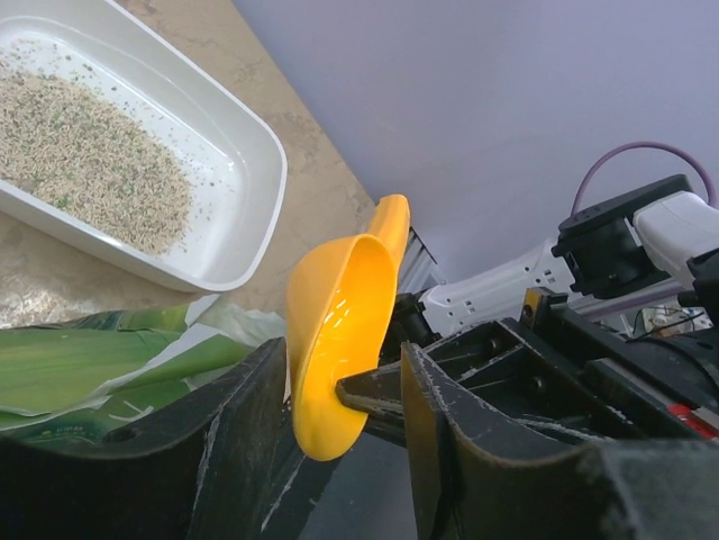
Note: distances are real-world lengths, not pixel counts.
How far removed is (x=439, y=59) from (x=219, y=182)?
410 mm

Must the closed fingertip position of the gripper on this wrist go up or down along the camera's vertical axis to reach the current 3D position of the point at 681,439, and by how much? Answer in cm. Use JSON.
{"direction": "down", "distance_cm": 2.6}

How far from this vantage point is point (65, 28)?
1.650 ft

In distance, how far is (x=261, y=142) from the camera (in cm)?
61.0

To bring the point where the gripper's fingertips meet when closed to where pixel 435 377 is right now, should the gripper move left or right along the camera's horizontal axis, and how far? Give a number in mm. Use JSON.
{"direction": "right", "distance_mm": 25}

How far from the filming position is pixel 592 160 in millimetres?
702

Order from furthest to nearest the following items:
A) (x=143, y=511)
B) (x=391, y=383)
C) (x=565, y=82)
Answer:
(x=565, y=82) > (x=391, y=383) > (x=143, y=511)

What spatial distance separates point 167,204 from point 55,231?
0.467ft

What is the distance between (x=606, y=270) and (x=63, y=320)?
1.819 feet

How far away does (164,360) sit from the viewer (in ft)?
0.62

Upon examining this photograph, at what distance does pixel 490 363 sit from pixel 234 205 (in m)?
0.51

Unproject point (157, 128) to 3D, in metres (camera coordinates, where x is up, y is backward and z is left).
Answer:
(0.188, -0.566, 0.272)

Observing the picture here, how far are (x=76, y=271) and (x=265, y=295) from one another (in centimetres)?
22.8

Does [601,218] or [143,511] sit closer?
[143,511]

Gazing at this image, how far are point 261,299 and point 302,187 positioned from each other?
0.23 meters

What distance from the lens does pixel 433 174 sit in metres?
0.83

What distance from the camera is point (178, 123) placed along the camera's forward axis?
58.9cm

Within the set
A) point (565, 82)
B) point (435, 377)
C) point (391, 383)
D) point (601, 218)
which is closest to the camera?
point (435, 377)

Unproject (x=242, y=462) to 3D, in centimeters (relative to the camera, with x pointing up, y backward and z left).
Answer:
(-3.9, -8.9, 2.5)

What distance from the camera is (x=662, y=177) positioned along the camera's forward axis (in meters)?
0.67

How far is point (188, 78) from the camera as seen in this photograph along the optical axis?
0.55 m

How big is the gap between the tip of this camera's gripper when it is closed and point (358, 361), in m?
0.06

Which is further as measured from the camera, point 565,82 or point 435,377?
point 565,82

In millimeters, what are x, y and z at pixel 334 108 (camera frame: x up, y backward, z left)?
(316, -838, 62)

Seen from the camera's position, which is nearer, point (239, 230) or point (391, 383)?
point (391, 383)

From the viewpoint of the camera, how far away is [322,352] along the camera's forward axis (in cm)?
19.1

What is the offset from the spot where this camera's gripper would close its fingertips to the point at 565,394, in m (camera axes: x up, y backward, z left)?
(-0.021, -0.016, -0.083)
